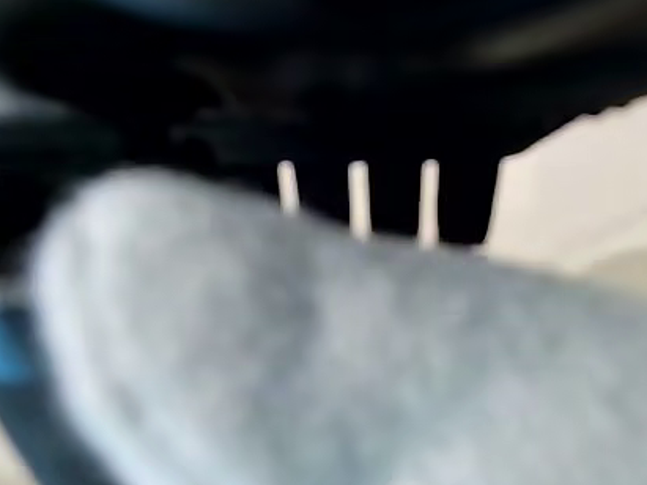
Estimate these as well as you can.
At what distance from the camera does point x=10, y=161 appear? I'd estimate 71 mm.
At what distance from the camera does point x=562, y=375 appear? I'd estimate 80 mm.
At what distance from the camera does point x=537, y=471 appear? I'd estimate 74 mm.
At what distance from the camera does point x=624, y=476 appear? I'd estimate 72 mm.
